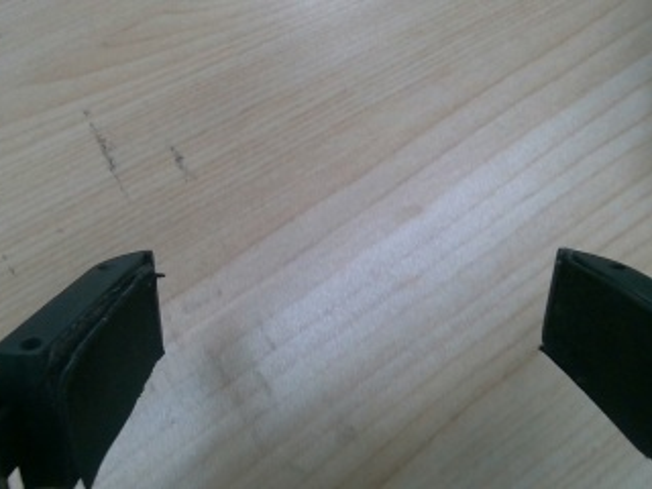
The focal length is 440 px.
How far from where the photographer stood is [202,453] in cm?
11.7

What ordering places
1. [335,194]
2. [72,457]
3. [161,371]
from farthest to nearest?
1. [335,194]
2. [161,371]
3. [72,457]

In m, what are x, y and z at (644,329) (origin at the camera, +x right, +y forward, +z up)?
(0.051, 0.073, -0.014)

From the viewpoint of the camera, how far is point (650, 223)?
0.141 metres

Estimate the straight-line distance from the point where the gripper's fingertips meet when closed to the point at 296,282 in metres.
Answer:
0.024

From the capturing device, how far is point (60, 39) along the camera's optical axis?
0.169 meters

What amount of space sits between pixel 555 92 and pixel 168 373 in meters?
0.158

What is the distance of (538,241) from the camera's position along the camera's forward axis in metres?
0.139

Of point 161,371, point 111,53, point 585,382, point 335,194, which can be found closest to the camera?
point 585,382

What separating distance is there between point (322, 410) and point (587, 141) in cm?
12.3

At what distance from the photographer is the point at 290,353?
0.415 feet

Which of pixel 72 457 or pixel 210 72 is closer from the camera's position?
pixel 72 457

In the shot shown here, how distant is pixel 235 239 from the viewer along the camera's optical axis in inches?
5.48

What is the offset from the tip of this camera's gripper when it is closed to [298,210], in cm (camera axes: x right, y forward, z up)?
(-1.3, 2.9, 1.8)

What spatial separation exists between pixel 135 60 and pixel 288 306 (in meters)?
0.114

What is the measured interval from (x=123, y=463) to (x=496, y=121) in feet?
0.514

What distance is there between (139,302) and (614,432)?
0.124 m

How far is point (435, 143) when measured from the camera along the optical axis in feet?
0.496

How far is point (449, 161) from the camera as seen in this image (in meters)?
0.149

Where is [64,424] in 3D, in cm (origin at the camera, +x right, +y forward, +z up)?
(-3.7, 5.9, -2.5)

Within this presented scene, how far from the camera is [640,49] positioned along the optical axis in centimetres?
16.4

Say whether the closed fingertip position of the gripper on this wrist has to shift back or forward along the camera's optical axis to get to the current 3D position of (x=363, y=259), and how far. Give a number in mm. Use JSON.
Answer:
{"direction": "forward", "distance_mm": 23}

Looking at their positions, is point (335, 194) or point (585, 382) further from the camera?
point (335, 194)

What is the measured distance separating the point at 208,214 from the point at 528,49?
0.130 meters

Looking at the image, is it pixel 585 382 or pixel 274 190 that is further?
pixel 274 190

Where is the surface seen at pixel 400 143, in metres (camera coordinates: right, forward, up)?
(0.025, 0.151, 0.034)

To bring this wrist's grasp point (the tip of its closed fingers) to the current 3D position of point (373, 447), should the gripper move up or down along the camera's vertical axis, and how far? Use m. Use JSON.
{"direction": "down", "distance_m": 0.046}
